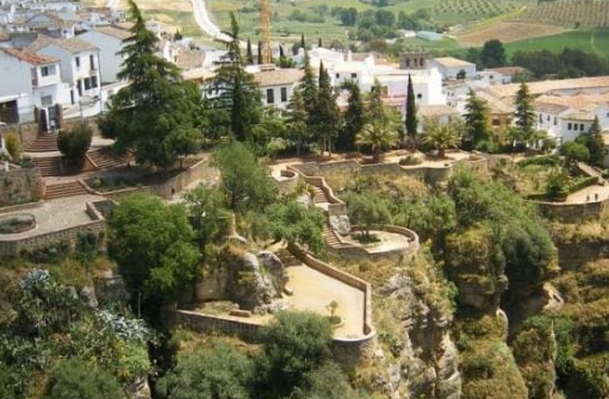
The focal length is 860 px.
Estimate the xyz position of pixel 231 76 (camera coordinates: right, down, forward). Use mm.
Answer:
(-3888, -6563, 45980)

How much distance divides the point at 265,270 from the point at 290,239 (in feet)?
9.29

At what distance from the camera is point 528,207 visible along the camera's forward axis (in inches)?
1910

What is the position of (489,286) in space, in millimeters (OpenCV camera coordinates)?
(9016, 4248, 42105)

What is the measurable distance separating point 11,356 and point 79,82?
27255 mm

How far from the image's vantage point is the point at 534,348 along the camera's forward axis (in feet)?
141

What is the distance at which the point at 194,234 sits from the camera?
3288 cm

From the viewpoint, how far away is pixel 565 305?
4745 centimetres

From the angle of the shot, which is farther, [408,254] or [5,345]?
[408,254]

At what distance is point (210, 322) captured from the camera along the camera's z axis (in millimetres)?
31486

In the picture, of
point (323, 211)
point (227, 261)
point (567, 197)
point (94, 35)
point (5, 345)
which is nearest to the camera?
point (5, 345)

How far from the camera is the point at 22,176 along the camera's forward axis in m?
36.2

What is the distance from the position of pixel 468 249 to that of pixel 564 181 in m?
10.9

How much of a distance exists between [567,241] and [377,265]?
15690mm

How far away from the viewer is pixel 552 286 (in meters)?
48.2

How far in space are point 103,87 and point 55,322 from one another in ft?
92.9

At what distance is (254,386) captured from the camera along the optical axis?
29999 mm

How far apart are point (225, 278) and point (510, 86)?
50.8 metres

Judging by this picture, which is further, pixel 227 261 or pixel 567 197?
pixel 567 197

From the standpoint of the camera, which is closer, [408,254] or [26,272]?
[26,272]

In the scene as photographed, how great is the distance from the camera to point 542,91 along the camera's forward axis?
253ft

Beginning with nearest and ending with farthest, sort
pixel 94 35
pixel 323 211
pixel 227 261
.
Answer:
1. pixel 227 261
2. pixel 323 211
3. pixel 94 35

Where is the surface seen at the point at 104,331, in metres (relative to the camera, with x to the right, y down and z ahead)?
(-6.81, 4.50, 29.16)
